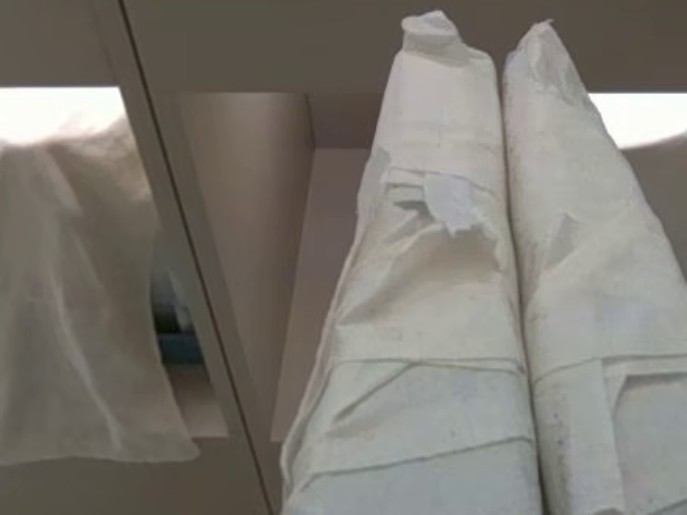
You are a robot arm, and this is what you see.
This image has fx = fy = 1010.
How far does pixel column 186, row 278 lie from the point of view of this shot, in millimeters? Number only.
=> 717
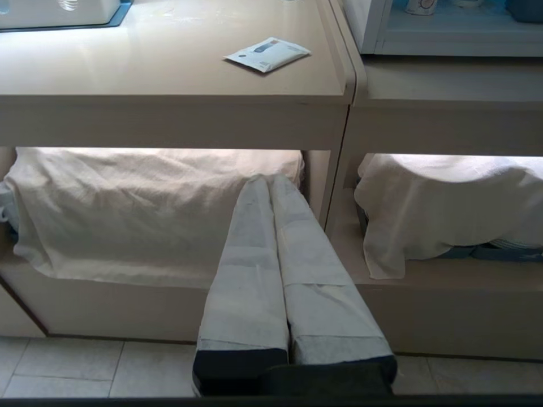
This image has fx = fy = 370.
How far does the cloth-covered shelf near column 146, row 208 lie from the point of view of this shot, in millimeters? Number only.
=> 870
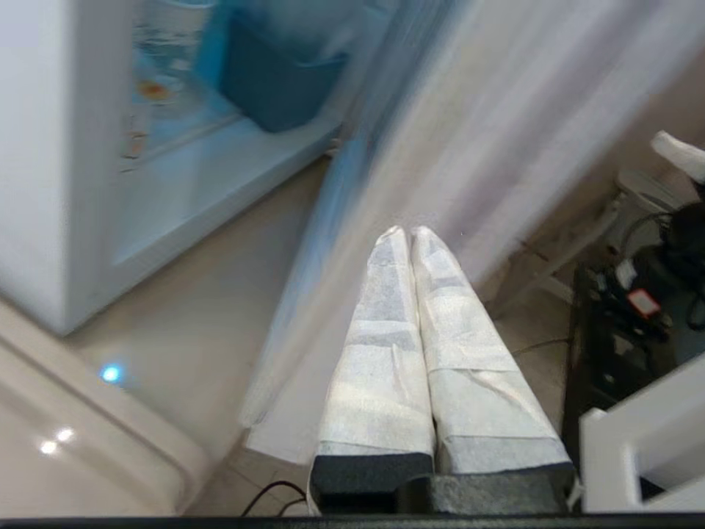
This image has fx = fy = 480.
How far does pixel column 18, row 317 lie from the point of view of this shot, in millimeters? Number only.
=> 278
